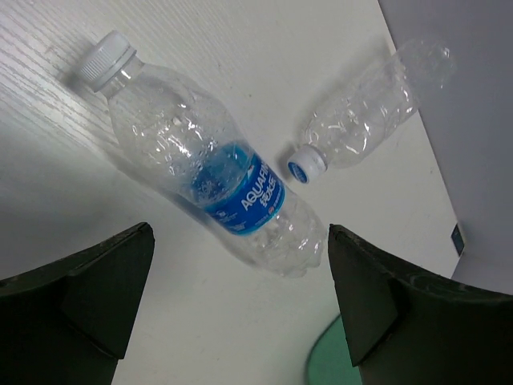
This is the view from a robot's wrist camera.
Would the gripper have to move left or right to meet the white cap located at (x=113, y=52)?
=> left
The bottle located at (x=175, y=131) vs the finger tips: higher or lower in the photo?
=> higher
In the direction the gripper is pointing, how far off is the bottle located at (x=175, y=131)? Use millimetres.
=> 69 mm
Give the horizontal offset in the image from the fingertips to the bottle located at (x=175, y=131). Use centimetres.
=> left: 4.1 cm
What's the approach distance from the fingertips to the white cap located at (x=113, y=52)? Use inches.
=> 2.8 in
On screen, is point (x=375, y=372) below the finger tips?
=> yes
